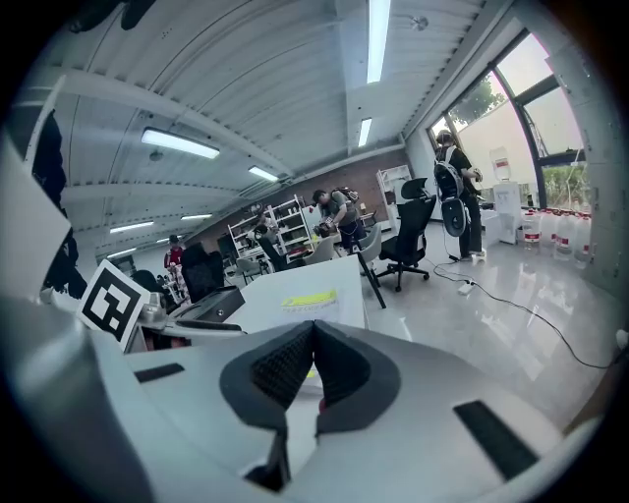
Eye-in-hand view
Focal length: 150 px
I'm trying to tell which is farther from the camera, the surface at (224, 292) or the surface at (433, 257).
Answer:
The surface at (433, 257) is the more distant one.
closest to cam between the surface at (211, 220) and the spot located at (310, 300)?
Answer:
The spot located at (310, 300).
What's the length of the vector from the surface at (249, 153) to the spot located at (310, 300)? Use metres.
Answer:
Straight line: 3.43 m.
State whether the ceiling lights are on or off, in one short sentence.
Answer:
The ceiling lights are on.
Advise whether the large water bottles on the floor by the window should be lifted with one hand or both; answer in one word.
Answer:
Both
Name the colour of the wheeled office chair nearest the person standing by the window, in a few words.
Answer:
Black
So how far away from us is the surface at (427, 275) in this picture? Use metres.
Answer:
1.40 m, roughly.
